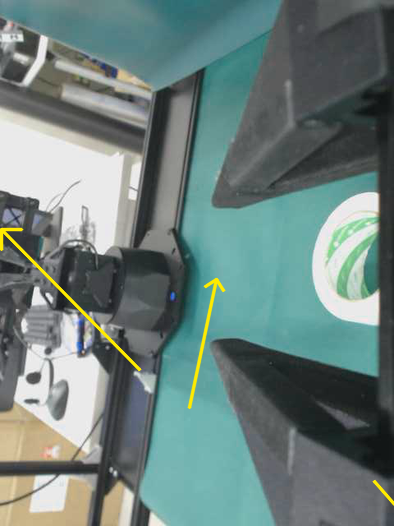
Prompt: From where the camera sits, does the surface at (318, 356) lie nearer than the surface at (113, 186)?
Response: Yes.

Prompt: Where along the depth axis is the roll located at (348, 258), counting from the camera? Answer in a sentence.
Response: It's 50.1 centimeters away.

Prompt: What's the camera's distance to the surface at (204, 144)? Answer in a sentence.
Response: I'd say 84.3 centimeters.

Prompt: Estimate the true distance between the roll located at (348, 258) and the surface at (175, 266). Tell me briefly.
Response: Estimated: 37.0 centimeters.

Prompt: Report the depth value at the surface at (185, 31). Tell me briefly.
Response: 80.3 centimeters.

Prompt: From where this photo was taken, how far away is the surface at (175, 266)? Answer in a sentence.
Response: It's 82.4 centimeters away.

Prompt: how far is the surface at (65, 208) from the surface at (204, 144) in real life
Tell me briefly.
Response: ~93.7 centimeters

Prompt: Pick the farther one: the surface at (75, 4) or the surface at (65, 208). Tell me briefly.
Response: the surface at (65, 208)

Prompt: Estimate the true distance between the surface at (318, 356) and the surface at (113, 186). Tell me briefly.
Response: Best guess: 89.3 centimeters.

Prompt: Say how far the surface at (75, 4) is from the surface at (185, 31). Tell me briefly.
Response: Looks like 16.3 centimeters.

